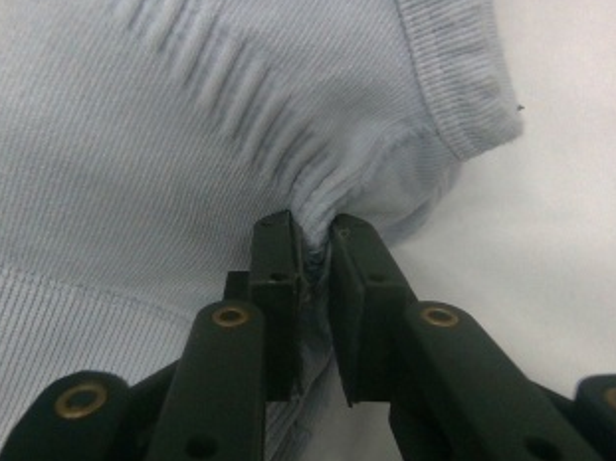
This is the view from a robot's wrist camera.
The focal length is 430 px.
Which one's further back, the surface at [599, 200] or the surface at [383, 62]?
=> The surface at [599, 200].
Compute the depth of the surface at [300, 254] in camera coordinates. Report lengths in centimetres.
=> About 9.9 cm.
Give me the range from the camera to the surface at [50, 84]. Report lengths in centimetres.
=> About 8.5 cm.
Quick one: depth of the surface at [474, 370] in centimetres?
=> About 6.3 cm.
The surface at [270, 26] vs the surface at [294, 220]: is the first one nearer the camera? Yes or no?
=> Yes.
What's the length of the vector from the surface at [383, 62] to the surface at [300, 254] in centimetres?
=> About 5.0 cm.
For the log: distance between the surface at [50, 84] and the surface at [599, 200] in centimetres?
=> About 16.7 cm.
